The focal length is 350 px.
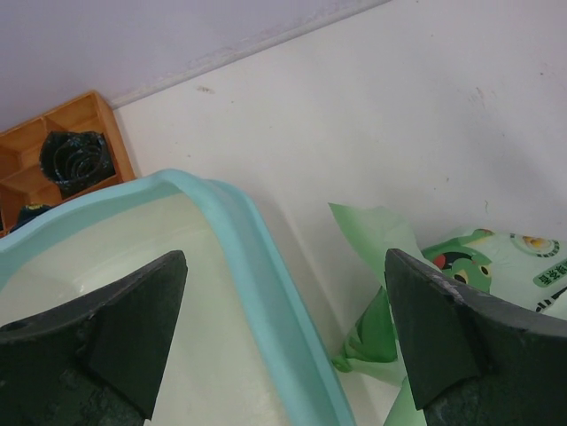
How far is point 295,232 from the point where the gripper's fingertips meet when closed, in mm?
309

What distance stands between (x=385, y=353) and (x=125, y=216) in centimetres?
32.1

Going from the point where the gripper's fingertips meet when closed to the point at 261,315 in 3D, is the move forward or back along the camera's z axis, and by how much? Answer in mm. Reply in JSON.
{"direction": "forward", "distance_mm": 122}

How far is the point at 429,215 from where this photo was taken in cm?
44.2

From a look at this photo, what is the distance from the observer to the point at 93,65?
0.503m

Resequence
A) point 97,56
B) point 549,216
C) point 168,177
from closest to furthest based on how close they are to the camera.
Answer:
point 168,177 < point 549,216 < point 97,56

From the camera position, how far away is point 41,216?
328mm

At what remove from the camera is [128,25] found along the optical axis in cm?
47.3

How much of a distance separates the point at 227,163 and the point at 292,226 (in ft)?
0.463

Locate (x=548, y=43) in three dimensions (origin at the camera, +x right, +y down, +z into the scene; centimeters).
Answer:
(39.4, -25.6, 51.8)

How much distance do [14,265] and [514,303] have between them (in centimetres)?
49.2

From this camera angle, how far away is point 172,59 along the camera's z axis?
545mm

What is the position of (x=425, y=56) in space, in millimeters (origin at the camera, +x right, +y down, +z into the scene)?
(215, -244, 538)

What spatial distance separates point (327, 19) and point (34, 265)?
0.559m

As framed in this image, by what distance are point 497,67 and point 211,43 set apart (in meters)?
0.440

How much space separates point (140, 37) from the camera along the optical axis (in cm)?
49.5

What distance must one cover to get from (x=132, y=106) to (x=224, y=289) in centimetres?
35.7

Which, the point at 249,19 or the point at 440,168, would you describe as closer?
the point at 440,168

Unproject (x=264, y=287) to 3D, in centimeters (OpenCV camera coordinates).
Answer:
(-2.1, 6.4, 29.8)

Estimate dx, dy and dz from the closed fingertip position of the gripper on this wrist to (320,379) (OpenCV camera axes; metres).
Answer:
(0.030, 0.127, 0.151)

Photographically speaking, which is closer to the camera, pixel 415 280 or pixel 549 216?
pixel 415 280

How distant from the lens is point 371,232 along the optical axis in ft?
1.091

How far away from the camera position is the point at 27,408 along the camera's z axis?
0.061 metres

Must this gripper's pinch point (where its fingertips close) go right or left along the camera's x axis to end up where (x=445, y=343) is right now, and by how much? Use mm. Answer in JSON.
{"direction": "right", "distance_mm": 44}

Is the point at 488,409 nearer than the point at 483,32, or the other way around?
the point at 488,409

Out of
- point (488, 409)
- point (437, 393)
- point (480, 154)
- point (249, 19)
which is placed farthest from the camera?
point (249, 19)

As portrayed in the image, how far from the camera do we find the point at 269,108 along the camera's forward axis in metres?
0.539
